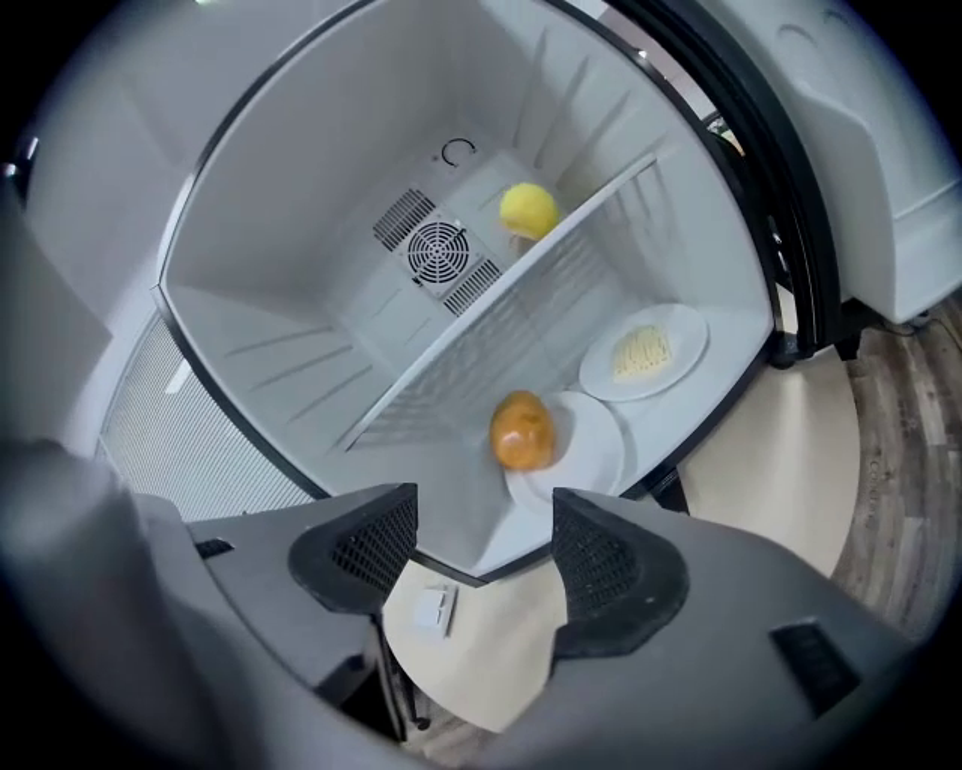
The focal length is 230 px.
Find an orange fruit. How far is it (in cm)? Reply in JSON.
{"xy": [520, 430], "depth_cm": 20.4}
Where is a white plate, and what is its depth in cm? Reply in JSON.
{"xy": [588, 444], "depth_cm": 19.5}
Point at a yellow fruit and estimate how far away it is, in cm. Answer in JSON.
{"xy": [526, 209], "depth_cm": 13.1}
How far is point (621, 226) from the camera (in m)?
0.194
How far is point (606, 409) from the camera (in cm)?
20.3
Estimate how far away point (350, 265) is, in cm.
26.7
